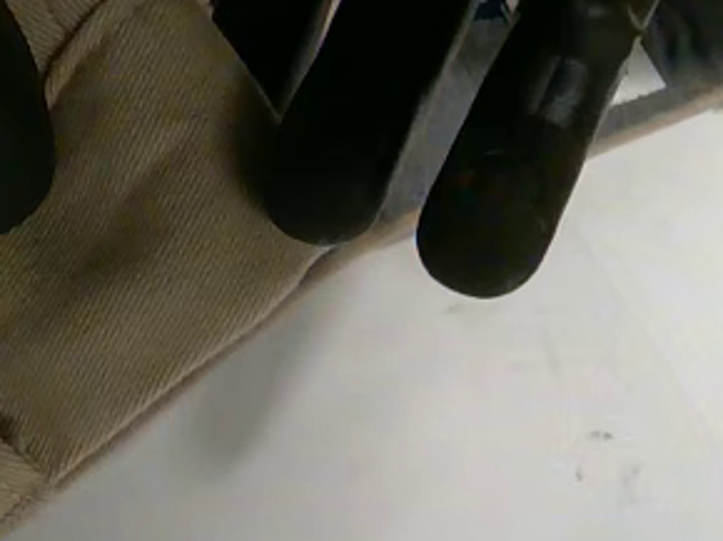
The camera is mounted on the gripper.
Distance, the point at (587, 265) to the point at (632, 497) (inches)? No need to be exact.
2 in.
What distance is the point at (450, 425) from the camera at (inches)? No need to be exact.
8 in.
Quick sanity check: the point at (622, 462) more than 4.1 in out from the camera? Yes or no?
Yes.
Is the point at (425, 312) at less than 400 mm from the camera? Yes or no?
Yes.
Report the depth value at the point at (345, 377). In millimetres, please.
193 mm.
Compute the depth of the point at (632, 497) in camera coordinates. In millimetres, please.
230 mm.
